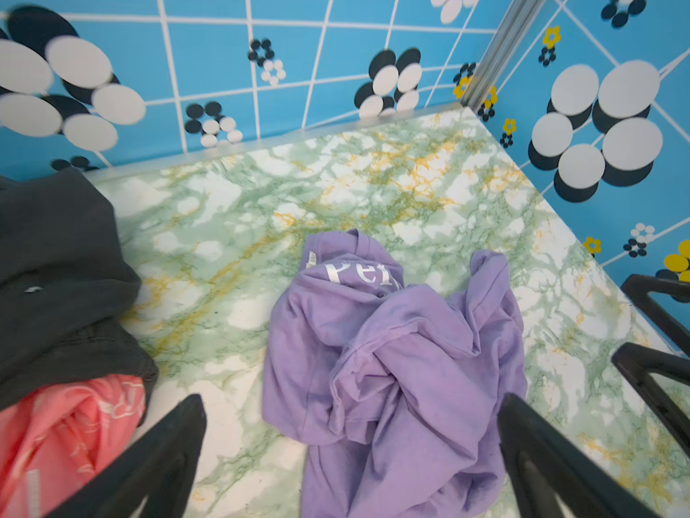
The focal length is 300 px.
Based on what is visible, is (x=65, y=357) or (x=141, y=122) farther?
(x=141, y=122)

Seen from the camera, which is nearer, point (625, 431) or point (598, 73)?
point (625, 431)

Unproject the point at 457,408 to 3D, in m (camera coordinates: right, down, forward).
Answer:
(0.121, 0.147, 0.327)

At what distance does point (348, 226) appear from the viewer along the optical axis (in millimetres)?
461

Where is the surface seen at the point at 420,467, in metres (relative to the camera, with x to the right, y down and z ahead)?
(0.073, 0.186, 0.300)

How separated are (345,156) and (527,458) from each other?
1.610 ft

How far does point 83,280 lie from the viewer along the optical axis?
0.932ft

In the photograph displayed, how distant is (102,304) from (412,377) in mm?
303

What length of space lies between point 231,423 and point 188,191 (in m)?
0.296

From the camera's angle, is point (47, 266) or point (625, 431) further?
point (625, 431)

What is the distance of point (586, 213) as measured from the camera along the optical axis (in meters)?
0.567

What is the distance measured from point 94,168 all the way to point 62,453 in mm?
372

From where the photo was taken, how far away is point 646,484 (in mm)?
381

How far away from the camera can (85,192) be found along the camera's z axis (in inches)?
12.87

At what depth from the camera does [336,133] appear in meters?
0.540

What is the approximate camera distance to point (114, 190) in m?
0.413

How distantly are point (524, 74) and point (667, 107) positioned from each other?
0.776 feet

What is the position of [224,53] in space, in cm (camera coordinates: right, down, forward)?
(-16.4, -26.2, 39.2)

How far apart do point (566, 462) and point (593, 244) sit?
671 mm

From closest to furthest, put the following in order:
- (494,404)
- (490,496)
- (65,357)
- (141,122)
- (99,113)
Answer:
1. (65,357)
2. (490,496)
3. (494,404)
4. (99,113)
5. (141,122)

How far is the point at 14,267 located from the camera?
0.254 metres

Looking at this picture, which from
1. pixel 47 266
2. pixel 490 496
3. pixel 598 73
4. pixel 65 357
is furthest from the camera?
pixel 598 73

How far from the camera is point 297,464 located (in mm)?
331
